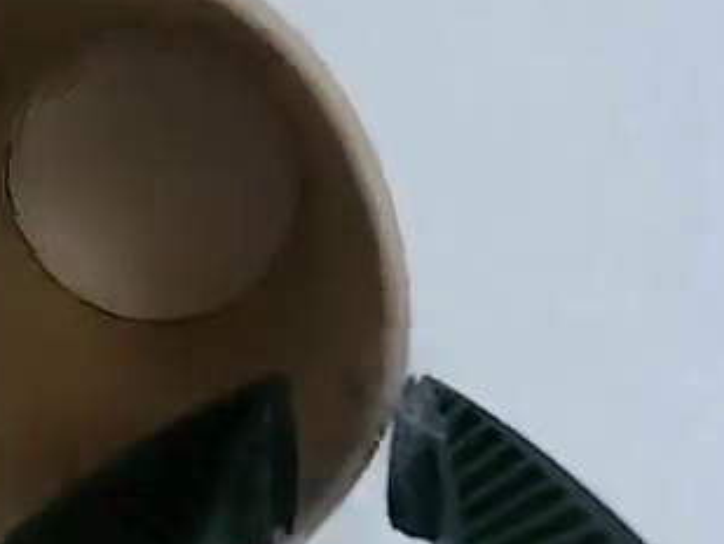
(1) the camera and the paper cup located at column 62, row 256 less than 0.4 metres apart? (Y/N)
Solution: Y.
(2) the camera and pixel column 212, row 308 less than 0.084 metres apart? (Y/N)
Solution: N.
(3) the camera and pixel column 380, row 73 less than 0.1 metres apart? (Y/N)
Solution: N.
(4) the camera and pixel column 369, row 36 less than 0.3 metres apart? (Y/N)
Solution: Y.
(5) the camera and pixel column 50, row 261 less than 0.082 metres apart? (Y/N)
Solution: N.
